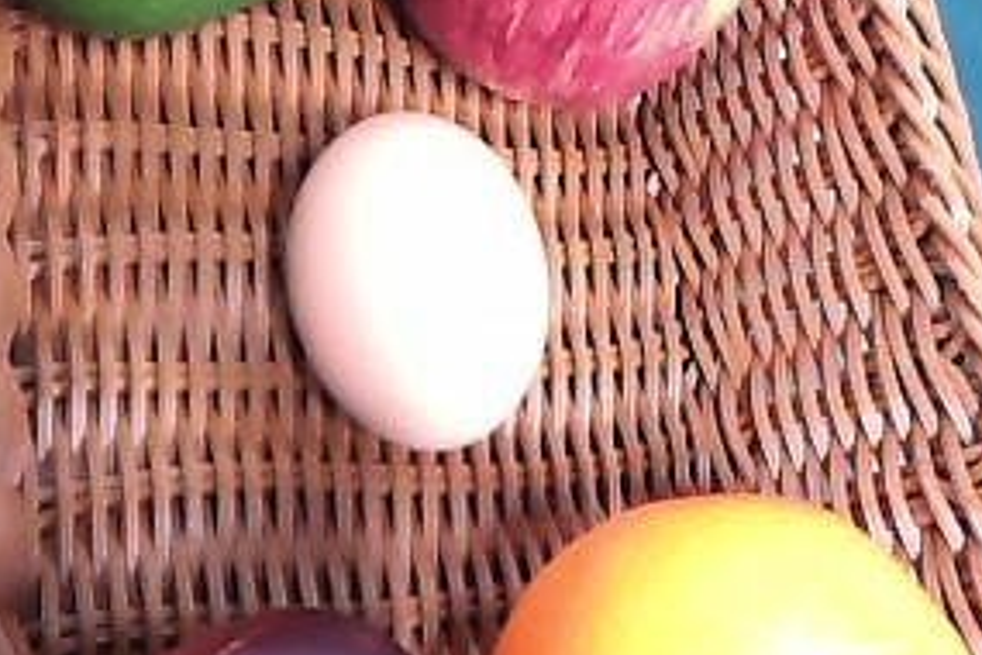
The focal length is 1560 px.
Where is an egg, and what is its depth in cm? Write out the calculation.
Location: (415, 263)
Endpoints: (356, 124), (480, 435)
Apparent size = √((480 - 356)² + (435 - 124)²) = 335 px
Real size ≈ 5.8 cm
Depth = focal length × real size / apparent size = 1560 × 5.8 / 335 = 27.0 cm
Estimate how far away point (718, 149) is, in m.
0.315
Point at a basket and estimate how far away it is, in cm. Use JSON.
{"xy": [70, 453], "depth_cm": 25.7}
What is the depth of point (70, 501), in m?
0.254
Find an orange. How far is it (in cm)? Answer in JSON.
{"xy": [697, 632], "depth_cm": 22.3}
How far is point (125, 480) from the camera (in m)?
0.258
